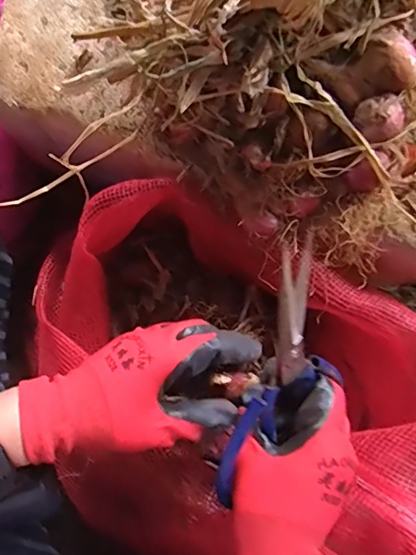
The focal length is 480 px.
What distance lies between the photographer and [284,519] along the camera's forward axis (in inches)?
11.86

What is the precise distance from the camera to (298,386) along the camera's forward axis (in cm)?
34.7

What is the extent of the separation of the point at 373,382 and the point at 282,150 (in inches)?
10.29

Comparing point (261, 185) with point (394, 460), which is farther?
point (394, 460)

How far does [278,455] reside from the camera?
1.022 feet

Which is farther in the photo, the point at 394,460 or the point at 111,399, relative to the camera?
the point at 394,460

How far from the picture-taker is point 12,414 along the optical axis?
310mm

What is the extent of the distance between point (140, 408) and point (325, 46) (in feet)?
0.867

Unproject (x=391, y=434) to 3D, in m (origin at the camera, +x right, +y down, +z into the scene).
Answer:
(0.143, 0.123, 0.409)

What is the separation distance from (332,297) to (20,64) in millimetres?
336

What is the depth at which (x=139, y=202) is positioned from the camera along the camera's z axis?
395mm

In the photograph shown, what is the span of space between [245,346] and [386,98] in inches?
7.55

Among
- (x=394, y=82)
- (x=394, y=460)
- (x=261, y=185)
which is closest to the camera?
(x=394, y=82)

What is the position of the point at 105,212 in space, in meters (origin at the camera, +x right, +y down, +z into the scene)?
(-0.087, -0.055, 0.394)

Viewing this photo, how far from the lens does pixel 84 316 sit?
0.426m

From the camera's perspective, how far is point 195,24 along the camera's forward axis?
29.6 cm

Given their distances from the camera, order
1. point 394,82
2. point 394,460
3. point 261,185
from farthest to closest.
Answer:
point 394,460
point 261,185
point 394,82

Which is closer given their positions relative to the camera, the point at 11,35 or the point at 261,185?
the point at 261,185

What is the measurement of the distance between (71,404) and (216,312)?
0.576ft

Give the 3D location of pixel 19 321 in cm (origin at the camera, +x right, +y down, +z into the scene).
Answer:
(-26.1, 6.0, 64.4)

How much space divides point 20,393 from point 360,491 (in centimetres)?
27.1

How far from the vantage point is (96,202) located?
0.396 m

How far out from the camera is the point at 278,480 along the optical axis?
30.6 centimetres
